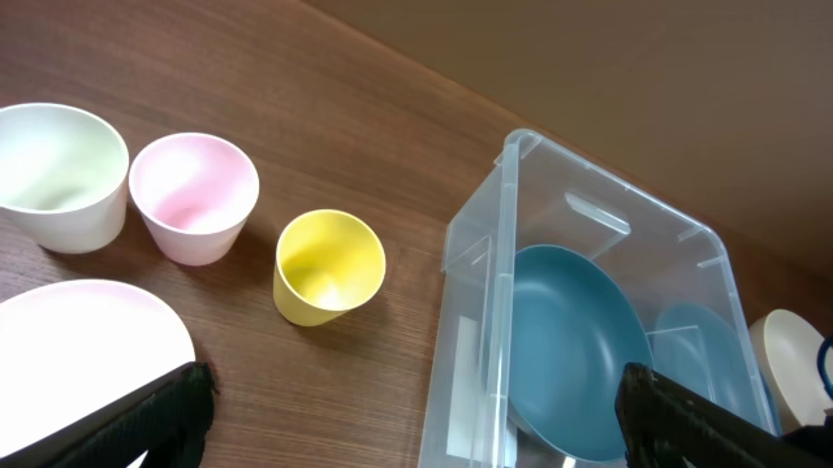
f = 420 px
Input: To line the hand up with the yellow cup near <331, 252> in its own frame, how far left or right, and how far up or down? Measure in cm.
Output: left by 7.1cm and down by 9.4cm
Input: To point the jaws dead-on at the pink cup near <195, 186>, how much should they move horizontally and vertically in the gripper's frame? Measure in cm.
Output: left by 17.2cm and down by 3.8cm
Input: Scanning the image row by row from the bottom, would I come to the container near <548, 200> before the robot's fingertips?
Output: no
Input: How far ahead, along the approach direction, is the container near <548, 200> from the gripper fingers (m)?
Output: 0.317m
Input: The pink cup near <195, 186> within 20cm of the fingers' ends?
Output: no
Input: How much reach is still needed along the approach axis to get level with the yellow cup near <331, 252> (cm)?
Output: 23.4cm
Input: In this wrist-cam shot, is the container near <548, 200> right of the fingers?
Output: yes
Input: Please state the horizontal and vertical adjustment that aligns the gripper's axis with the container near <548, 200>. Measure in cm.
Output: right by 12.8cm and down by 8.0cm
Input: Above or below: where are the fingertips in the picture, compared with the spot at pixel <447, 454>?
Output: above
